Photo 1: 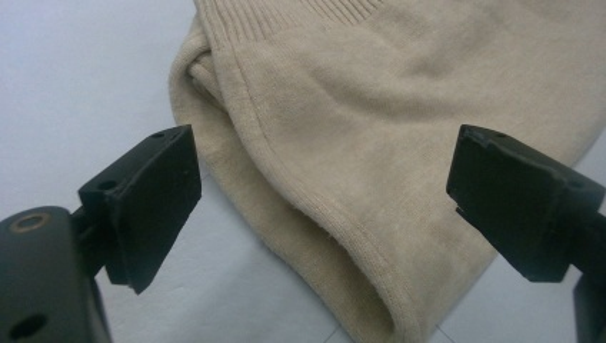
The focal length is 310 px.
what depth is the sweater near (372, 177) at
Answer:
13.1 cm
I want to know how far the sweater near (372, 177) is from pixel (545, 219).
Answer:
7.0 cm
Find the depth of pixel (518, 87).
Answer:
17.7 cm
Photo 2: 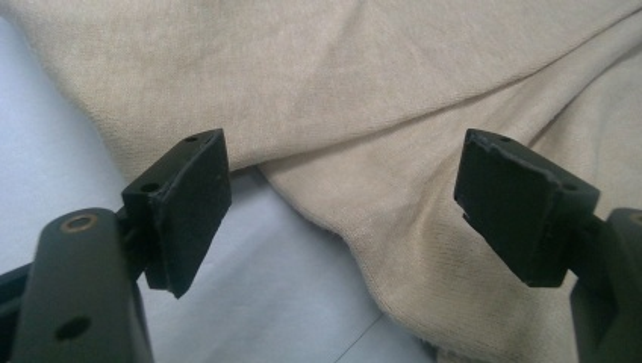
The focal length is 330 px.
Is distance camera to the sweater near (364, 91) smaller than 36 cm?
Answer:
yes
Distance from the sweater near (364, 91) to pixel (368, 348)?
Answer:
10.7 cm
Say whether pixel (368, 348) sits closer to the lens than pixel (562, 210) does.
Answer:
no
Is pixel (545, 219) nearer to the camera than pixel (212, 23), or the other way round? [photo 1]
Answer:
pixel (545, 219)
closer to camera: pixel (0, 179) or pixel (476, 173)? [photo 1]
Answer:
pixel (476, 173)
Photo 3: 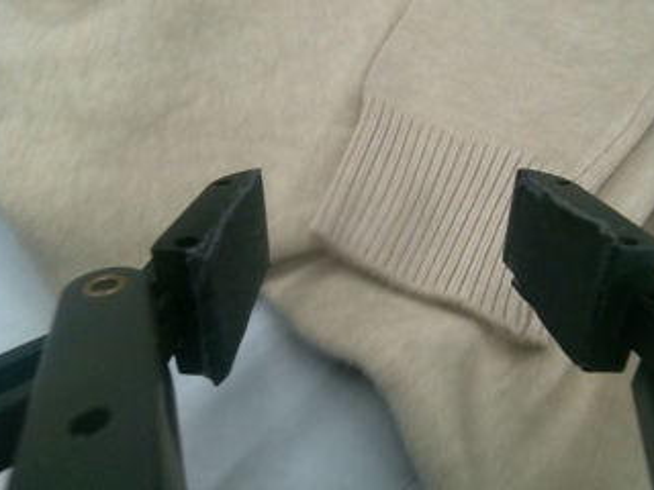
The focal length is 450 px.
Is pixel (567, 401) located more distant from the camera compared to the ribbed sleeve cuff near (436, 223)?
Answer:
no
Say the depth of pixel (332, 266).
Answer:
13.4 cm
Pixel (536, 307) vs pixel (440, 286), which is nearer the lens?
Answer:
pixel (536, 307)
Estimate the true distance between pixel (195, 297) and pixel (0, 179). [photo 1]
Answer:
12.5 cm
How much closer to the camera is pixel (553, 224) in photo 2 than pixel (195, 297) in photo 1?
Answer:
5.4 cm
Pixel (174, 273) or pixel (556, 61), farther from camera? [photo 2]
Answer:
pixel (556, 61)
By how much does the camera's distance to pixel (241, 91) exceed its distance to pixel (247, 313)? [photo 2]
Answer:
2.2 cm
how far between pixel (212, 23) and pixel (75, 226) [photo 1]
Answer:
12.1 cm
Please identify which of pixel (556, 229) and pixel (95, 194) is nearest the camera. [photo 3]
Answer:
pixel (556, 229)
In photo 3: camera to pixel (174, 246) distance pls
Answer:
7.8 cm
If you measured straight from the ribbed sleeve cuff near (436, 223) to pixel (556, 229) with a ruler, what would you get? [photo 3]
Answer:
5.5 cm
